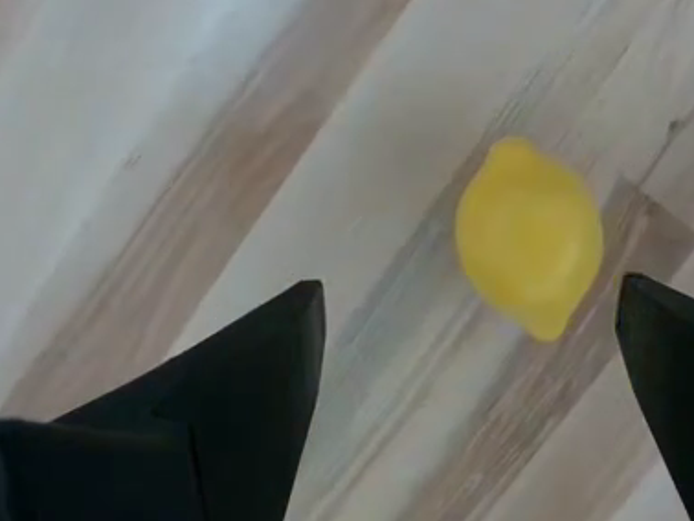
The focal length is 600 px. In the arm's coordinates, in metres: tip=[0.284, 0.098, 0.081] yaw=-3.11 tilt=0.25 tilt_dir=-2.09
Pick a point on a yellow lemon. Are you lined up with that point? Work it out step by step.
Yellow lemon: at (527, 213)
Going straight down, the gripper lands at: (408, 223)
Error right in the image: about 0.027 m
Error up in the image: about 0.008 m
Image right, in the arm's axes = (cos(yaw), sin(yaw)) = (cos(-3.11), sin(-3.11)) = (-1.000, -0.032)
Image up, in the arm's axes = (-sin(yaw), cos(yaw)) = (0.032, -1.000)
Move = error right * image right + error up * image up = 0.027 * (-1.000, -0.032) + 0.008 * (0.032, -1.000) = (-0.027, -0.009) m
Target = tip + move = (0.284, 0.098) + (-0.027, -0.009) = (0.257, 0.089) m
Distance to move = sqrt((-0.027)^2 + (-0.009)^2) = 0.028 m
Lined up (within 0.02 m)? 0.028 >= 0.02, so no
